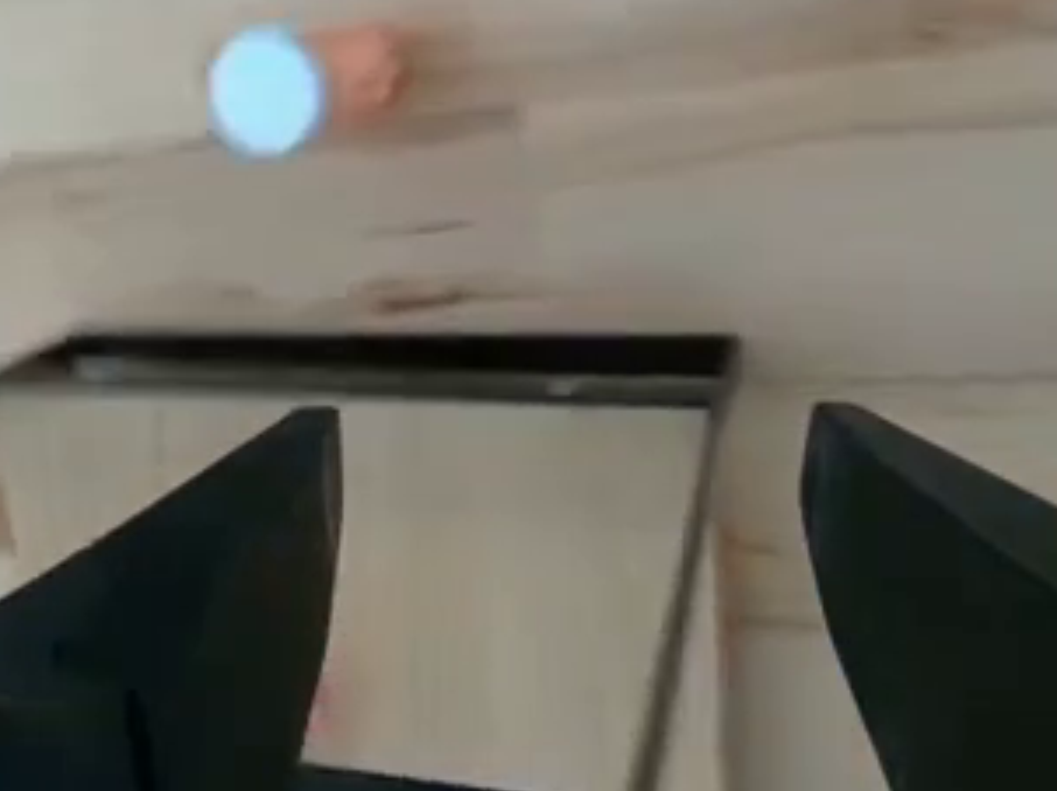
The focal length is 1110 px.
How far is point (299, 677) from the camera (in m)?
0.09
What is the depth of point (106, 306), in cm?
36.3
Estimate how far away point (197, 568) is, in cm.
6.9
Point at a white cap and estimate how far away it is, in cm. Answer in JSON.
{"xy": [267, 82], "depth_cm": 25.8}
